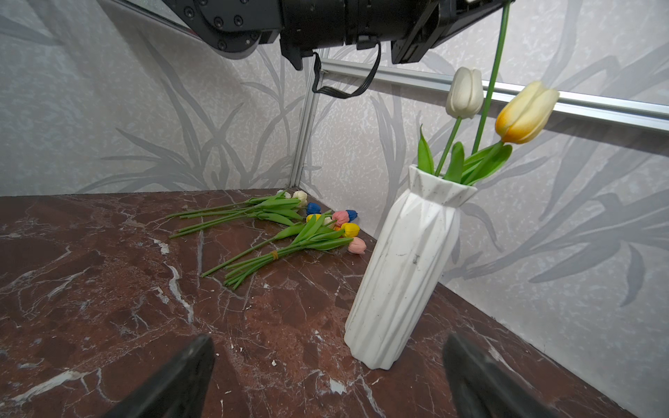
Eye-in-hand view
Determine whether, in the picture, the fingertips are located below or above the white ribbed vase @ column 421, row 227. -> Below.
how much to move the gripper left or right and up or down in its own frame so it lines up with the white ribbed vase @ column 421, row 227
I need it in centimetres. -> 10.1 cm right, then 3.5 cm down.
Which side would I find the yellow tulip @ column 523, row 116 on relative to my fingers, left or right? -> Right.
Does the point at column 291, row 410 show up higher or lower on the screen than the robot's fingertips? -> Lower.
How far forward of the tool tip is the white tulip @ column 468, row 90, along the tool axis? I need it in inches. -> ~6.9 in.
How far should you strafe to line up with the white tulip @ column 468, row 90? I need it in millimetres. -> 134 mm right.
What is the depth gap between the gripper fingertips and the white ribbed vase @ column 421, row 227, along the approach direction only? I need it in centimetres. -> ~14.5 cm.
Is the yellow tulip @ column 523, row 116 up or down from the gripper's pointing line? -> Up.
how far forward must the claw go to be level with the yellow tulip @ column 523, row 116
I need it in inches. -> ~6.0 in.
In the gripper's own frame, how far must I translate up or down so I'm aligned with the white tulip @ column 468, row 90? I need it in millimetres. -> 83 mm up.
